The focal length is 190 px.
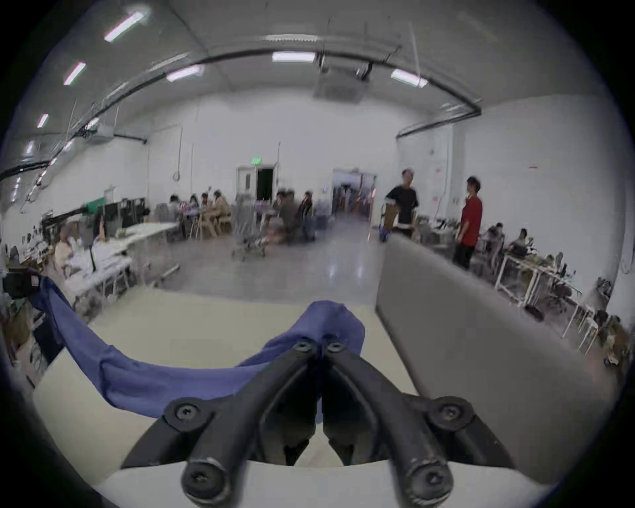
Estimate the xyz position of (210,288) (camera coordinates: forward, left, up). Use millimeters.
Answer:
(2177, 1392, -449)

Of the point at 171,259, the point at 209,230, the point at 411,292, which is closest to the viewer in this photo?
the point at 411,292

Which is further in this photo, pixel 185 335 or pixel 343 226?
pixel 343 226

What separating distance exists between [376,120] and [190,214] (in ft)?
22.905

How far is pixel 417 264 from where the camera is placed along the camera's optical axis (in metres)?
0.747

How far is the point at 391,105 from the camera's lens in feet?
17.934

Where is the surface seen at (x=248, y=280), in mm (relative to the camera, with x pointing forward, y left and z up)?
(2515, 964, -367)

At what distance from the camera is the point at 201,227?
413.8 cm

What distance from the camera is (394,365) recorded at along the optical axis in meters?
0.736

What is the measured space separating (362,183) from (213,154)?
568.6 centimetres

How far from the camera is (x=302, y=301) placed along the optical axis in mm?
2155

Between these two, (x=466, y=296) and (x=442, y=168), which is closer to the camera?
(x=466, y=296)

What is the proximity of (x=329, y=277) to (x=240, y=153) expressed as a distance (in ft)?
18.627

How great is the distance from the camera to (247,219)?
2967 millimetres

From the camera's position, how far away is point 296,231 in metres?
4.405

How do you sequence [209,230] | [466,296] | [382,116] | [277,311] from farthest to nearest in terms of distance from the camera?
[382,116] → [209,230] → [277,311] → [466,296]

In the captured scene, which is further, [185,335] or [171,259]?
[171,259]

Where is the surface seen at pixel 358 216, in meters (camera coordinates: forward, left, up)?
(7.061, -1.595, 1.472)

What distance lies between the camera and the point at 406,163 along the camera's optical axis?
637.0 cm

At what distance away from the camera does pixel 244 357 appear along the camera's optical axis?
0.752 meters

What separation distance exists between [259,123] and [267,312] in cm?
683.2

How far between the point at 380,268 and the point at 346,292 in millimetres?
1185

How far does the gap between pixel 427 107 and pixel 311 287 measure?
26.333 feet
